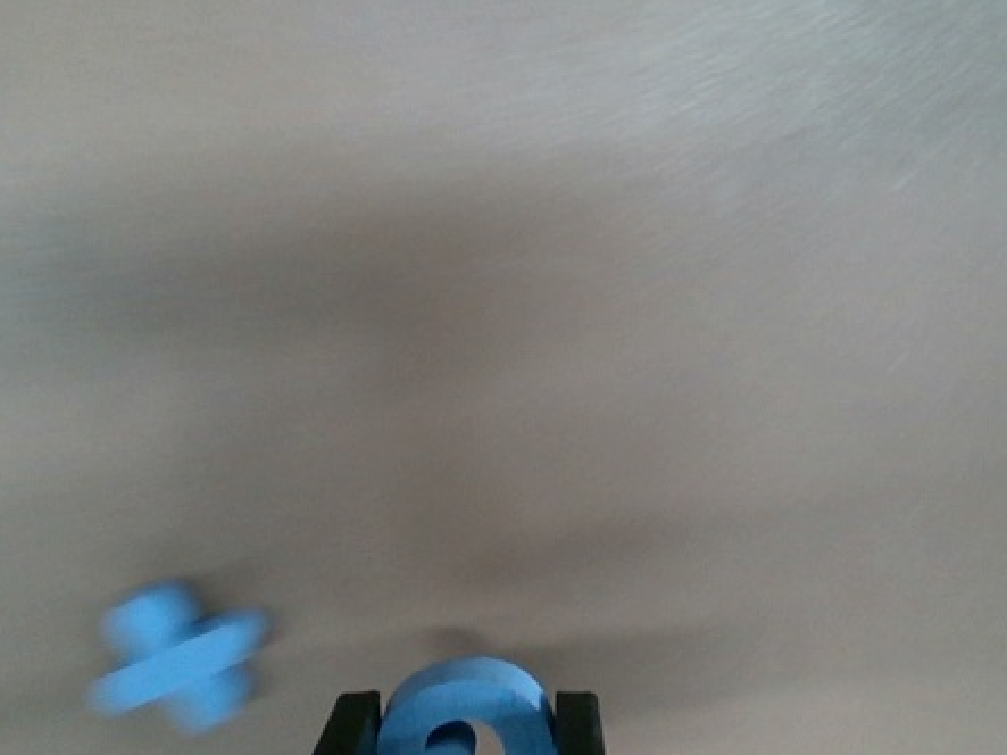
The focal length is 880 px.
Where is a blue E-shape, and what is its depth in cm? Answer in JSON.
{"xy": [423, 740], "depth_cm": 14.8}
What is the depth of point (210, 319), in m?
0.160
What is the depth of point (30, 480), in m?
0.169
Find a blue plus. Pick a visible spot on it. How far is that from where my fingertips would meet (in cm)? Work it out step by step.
Where the fingertips would meet: pixel (465, 740), depth: about 16.4 cm
Blue plus: pixel (187, 660), depth: about 17.3 cm
Ahead = object depth - fingertip depth = 17.3 - 16.4 = 0.9 cm
Right of the fingertips: about -5.6 cm
Down from the fingertips: about -1.2 cm
Straight-line distance = sqrt(ahead^2 + right^2 + down^2) = sqrt(0.9^2 + (-5.6)^2 + (-1.2)^2) = 5.8 cm
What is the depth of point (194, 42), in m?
0.148
